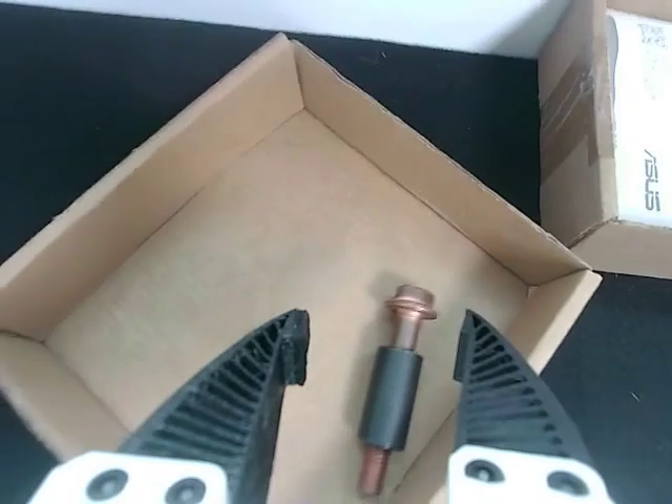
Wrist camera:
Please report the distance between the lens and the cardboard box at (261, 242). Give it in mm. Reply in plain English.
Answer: It's about 221 millimeters away.
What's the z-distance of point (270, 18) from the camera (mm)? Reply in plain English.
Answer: It's about 251 millimeters away.
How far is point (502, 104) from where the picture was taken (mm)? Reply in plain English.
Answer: Around 245 millimeters.
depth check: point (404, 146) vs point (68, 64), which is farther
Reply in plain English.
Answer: The more distant is point (68, 64).
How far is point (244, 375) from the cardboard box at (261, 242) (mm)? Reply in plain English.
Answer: ~123 millimeters
